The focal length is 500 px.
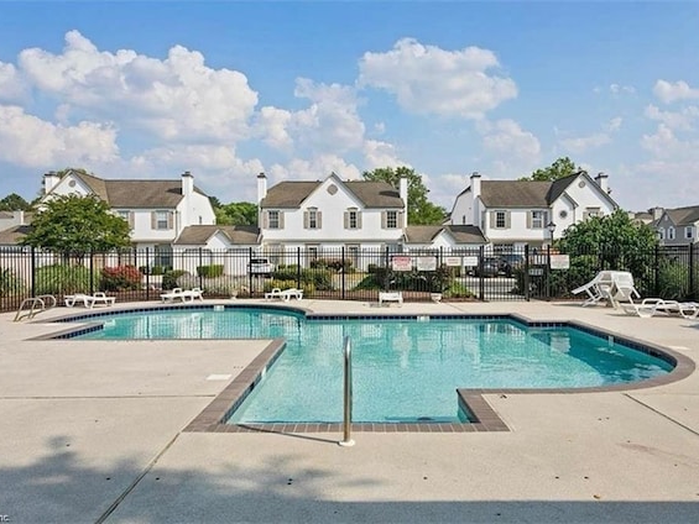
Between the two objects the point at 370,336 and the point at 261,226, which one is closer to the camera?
the point at 370,336

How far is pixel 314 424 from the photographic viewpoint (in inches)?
183

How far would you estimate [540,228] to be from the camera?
38.6 metres

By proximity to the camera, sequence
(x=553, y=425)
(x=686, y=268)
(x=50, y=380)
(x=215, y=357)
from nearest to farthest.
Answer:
(x=553, y=425) < (x=50, y=380) < (x=215, y=357) < (x=686, y=268)

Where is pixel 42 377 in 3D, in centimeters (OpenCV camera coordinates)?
(-399, 151, 666)

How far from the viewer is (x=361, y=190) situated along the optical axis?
38707 mm

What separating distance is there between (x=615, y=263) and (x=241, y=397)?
16179mm

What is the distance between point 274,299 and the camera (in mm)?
18280

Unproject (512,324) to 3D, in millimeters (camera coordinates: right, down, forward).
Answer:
(4429, 1693, 13538)

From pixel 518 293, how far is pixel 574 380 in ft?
39.9

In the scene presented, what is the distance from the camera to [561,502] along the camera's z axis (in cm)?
312

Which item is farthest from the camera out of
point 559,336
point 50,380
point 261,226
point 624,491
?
point 261,226

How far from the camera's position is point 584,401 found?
5.39 meters

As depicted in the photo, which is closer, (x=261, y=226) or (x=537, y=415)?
(x=537, y=415)

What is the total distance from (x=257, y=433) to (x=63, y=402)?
249 centimetres

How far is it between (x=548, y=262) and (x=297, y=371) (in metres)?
12.4

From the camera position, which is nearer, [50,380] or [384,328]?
[50,380]

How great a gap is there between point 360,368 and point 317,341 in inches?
110

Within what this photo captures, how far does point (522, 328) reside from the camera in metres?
12.7

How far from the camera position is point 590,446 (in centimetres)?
405

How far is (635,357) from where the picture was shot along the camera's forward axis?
873cm

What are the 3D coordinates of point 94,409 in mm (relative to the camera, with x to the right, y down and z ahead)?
(-2600, 1509, 5210)

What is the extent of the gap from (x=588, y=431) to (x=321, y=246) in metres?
33.4
